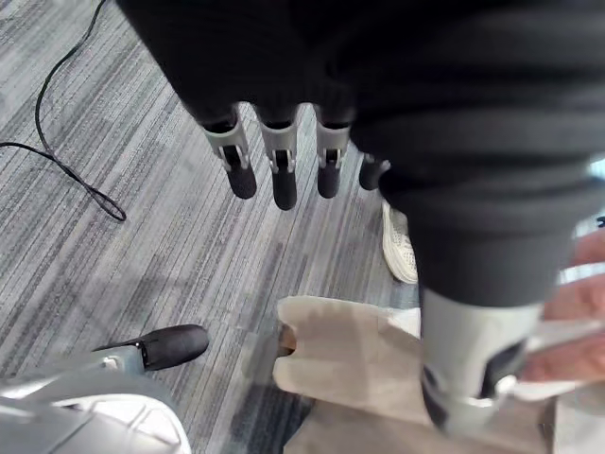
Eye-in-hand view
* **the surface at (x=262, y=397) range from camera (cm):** 57
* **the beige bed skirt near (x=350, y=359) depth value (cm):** 35
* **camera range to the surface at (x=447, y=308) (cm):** 7
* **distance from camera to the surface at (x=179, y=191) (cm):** 60
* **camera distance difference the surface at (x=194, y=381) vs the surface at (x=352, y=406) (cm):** 22
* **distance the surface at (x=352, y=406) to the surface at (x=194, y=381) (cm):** 35
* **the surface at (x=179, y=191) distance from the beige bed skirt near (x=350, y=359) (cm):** 47
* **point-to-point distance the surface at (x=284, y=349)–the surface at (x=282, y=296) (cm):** 11
